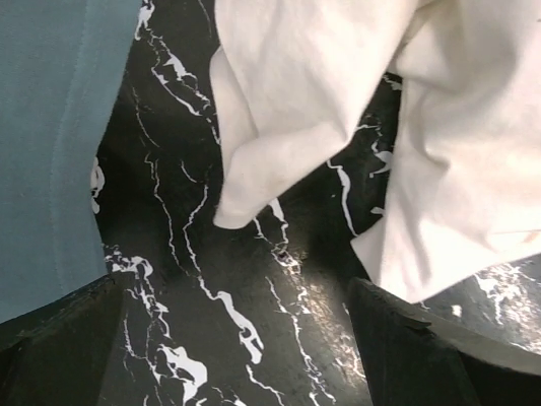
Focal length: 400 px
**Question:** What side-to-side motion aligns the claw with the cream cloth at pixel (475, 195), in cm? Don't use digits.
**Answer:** ten centimetres right

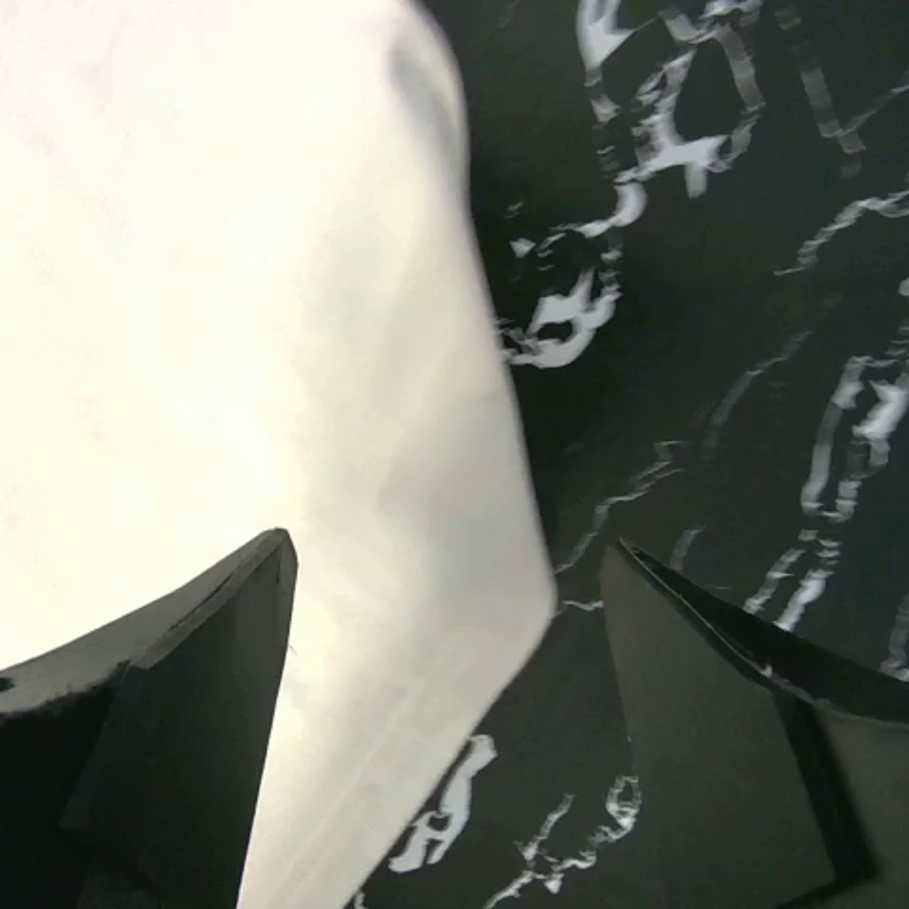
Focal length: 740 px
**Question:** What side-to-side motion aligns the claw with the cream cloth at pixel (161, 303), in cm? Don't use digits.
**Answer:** seven centimetres left

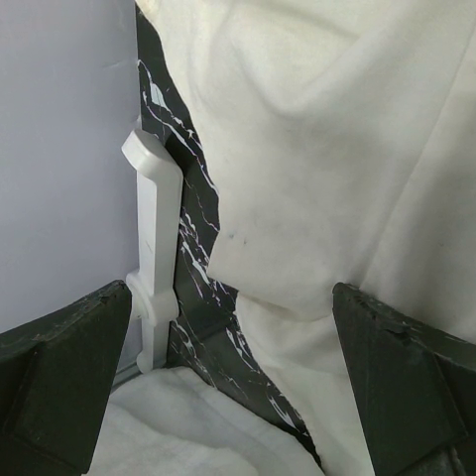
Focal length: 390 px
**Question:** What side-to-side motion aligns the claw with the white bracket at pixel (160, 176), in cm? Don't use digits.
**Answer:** four centimetres left

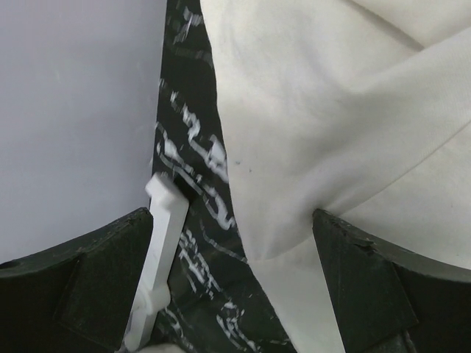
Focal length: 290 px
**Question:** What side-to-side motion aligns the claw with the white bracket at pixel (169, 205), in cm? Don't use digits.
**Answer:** five centimetres left

